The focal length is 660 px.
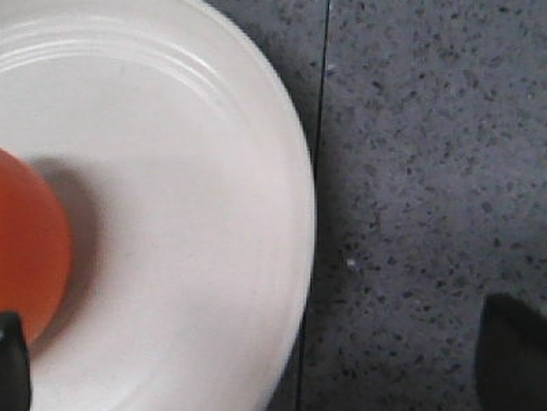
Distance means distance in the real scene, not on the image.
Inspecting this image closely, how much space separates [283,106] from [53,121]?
3.75 inches

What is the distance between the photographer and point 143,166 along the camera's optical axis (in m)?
0.23

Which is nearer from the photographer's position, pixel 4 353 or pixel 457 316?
pixel 4 353

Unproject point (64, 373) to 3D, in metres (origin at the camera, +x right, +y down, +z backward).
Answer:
(-0.064, 0.051, -0.205)

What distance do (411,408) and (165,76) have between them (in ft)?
0.44

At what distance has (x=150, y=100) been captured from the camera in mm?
234

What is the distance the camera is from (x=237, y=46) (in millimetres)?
208

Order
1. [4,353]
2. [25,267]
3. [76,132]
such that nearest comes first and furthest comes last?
[4,353] < [25,267] < [76,132]

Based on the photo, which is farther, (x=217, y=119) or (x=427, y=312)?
(x=217, y=119)

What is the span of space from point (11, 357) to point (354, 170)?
0.430ft

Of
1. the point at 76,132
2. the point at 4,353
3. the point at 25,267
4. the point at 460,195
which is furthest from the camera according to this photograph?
the point at 76,132

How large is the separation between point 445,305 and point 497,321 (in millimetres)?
84

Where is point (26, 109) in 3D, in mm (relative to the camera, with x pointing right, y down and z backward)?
(-92, -36, -245)

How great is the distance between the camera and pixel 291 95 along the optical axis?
227mm

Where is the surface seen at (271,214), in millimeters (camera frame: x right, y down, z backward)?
(-1, 3, -200)

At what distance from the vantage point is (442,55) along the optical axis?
8.69 inches

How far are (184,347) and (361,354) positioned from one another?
0.05 metres

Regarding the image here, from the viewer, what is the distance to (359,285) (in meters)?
0.20

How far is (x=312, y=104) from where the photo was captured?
8.84 inches

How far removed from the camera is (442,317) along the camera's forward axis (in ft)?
0.62

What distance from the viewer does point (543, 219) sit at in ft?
0.64

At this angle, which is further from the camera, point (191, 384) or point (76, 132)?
point (76, 132)
